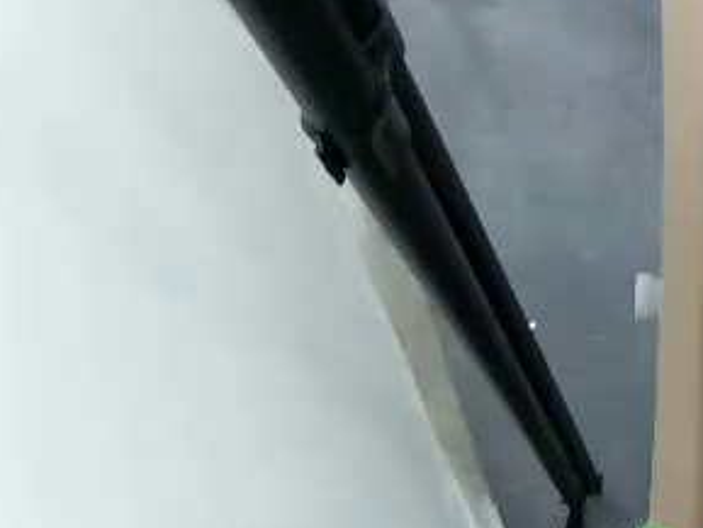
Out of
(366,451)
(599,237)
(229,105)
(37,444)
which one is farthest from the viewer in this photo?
(599,237)

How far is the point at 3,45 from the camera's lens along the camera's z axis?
625mm

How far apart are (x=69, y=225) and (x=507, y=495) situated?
975 millimetres

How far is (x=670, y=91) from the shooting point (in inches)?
20.44

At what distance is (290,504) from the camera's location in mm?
711

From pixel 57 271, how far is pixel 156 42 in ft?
1.722

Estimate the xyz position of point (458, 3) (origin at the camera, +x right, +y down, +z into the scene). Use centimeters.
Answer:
(20.8, -52.5, 171.7)

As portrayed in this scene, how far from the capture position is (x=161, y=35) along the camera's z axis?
1026 millimetres

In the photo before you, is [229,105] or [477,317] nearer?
[477,317]

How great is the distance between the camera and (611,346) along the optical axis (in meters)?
1.362

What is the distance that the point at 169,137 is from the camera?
2.900ft

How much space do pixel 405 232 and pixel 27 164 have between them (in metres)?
0.334

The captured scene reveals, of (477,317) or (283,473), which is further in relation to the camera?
(283,473)

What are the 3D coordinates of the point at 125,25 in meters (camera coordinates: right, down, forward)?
(-0.247, -0.258, 0.915)

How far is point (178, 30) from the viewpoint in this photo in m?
1.101

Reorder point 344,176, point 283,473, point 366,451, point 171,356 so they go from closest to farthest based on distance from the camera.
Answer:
point 344,176
point 171,356
point 283,473
point 366,451

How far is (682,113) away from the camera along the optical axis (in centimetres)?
51.1

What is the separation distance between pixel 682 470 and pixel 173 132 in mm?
637

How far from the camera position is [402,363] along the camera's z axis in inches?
56.55

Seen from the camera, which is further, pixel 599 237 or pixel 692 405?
pixel 599 237

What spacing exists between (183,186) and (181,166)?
36 mm

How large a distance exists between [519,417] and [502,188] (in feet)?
3.026

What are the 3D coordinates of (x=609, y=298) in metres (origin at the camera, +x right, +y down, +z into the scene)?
(0.418, 0.053, 1.392)
